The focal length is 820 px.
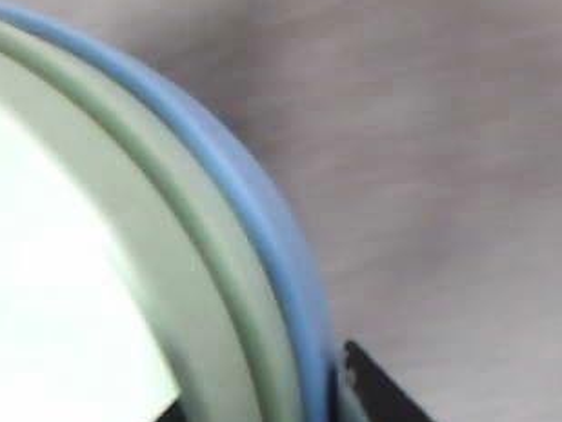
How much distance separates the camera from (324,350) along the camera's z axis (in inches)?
4.75

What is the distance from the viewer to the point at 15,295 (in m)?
0.15

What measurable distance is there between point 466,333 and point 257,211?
0.382ft

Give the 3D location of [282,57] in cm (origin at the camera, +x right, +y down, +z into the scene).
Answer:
(0.1, -4.5, 23.8)

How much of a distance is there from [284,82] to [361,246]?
53mm

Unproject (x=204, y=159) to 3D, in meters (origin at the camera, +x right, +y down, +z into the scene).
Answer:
(-0.011, -0.007, 0.115)

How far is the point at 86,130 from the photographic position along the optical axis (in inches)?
3.94

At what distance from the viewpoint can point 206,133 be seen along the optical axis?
0.12 metres

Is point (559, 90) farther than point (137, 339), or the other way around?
point (559, 90)

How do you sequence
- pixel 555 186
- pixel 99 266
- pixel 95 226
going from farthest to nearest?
1. pixel 555 186
2. pixel 99 266
3. pixel 95 226

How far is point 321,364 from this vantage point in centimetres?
11.8

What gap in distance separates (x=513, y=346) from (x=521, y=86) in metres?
0.07

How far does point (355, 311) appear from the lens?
0.732 feet

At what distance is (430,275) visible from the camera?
0.715ft

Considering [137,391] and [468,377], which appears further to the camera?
[468,377]

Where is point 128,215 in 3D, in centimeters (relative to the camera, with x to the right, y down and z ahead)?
(-1.7, 0.1, 9.4)

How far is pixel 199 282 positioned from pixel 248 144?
0.14 meters

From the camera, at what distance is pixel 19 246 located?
151mm

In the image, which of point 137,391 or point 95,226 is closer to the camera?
point 95,226

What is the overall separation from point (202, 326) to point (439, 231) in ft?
0.44

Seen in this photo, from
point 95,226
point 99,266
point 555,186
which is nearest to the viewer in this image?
point 95,226

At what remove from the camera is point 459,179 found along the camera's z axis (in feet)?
0.71

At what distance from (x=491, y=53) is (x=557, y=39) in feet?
0.06
